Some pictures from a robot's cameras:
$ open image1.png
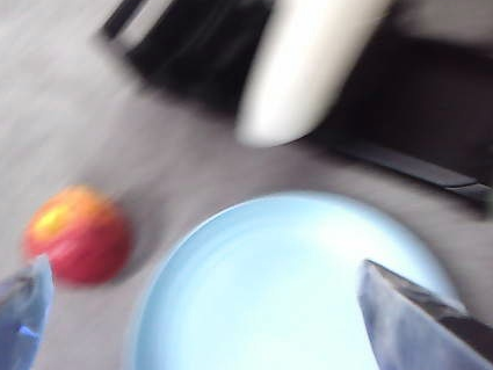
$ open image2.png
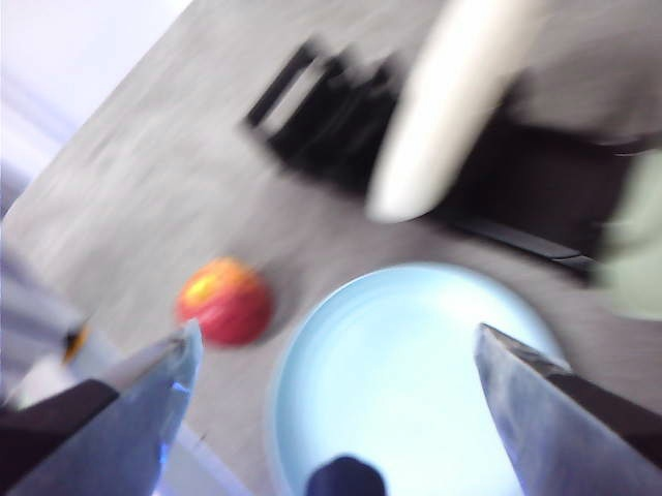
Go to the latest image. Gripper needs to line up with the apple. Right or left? left
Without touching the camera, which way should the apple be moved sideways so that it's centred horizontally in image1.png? right
